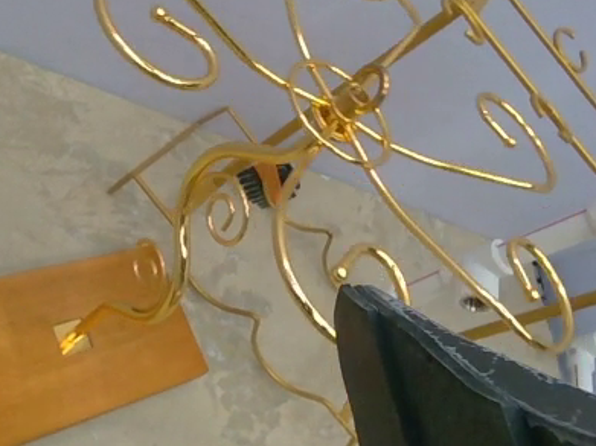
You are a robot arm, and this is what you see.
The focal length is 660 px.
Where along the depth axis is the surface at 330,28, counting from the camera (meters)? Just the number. 0.595
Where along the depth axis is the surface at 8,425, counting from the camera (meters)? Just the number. 0.433
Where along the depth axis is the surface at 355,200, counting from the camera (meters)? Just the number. 0.823
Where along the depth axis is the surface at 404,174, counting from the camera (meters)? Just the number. 0.824
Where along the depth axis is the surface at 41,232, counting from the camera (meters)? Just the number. 0.524
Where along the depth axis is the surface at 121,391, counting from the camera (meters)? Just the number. 0.500
